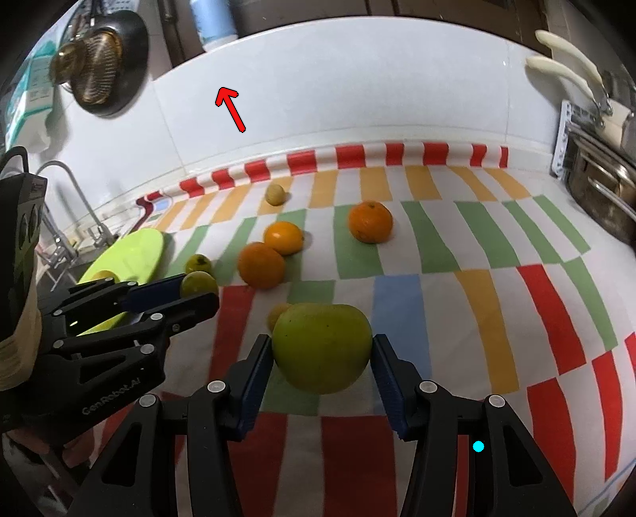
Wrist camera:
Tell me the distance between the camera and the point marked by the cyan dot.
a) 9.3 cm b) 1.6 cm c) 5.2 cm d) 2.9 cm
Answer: c)
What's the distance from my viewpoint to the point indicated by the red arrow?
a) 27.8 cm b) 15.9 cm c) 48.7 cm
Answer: a)
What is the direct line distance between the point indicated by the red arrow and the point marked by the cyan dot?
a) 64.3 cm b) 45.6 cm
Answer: b)
